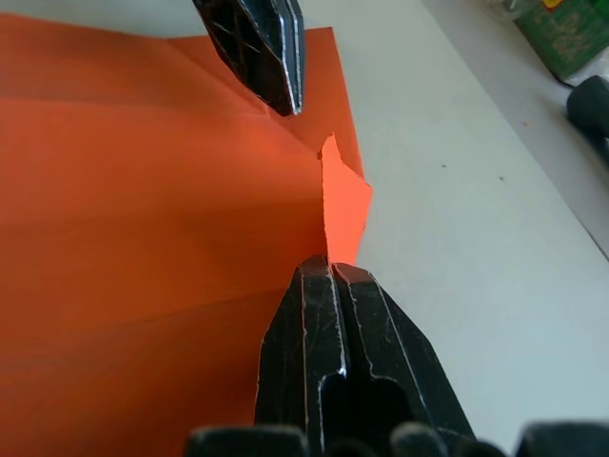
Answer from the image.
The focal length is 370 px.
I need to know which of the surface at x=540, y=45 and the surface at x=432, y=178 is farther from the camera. surface at x=540, y=45
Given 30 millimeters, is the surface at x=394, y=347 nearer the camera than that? no
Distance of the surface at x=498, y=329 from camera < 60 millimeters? no
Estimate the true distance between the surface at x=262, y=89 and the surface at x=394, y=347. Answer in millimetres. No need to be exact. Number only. 98
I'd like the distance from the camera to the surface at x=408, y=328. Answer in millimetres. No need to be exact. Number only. 68
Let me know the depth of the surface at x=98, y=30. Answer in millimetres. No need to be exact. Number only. 140
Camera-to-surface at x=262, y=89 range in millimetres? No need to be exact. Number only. 127
